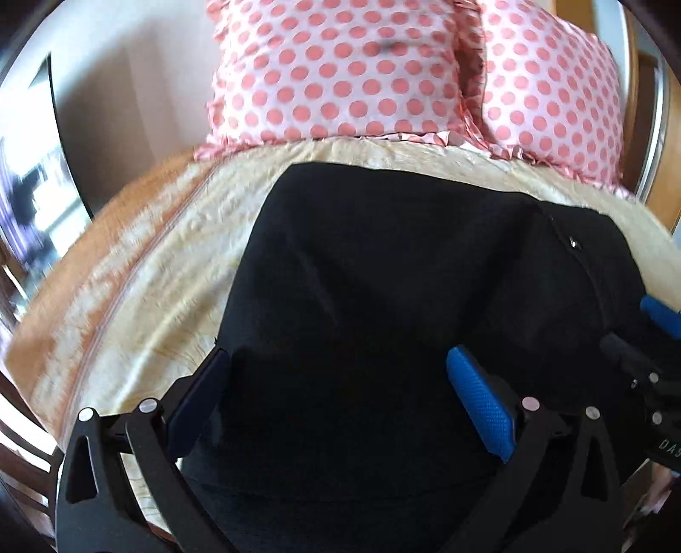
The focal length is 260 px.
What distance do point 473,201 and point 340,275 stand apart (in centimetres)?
10.9

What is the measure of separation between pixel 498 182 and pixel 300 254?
27.7 cm

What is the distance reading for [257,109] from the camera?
0.349m

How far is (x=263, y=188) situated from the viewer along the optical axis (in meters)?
0.263

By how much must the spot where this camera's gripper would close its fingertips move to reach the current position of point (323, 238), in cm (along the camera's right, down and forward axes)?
(-0.9, -5.7, 1.4)

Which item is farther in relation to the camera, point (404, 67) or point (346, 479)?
point (404, 67)

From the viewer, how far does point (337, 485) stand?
7.1 centimetres

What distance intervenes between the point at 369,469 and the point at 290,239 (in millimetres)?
120

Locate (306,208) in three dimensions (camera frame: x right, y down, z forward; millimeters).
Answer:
(-20, -44, 158)

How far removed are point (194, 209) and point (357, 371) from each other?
0.818 ft

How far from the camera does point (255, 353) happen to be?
108mm

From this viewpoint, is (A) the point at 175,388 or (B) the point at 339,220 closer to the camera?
(A) the point at 175,388

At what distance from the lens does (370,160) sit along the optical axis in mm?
306

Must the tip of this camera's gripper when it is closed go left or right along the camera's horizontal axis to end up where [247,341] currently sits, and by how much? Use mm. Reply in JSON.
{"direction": "left", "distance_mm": 42}

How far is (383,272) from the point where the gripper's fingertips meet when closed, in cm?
4.4

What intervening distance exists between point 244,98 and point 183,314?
38.0 centimetres

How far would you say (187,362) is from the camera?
0.123 metres

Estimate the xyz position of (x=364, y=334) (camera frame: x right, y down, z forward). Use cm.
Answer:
(1.1, 2.5, 11.3)

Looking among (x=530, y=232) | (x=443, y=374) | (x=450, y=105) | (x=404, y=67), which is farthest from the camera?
(x=450, y=105)

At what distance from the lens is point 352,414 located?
3.62 inches

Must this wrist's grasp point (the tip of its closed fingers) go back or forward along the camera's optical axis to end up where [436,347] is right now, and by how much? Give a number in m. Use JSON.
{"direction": "back", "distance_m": 0.021}

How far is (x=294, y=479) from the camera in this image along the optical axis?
2.85 inches

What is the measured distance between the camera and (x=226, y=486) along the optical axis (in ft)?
0.221

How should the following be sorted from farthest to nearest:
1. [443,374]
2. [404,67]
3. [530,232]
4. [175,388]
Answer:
1. [404,67]
2. [530,232]
3. [443,374]
4. [175,388]

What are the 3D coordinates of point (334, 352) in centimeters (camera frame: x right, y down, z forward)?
(-0.2, 3.1, 10.8)

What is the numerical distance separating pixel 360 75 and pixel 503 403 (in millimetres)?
430
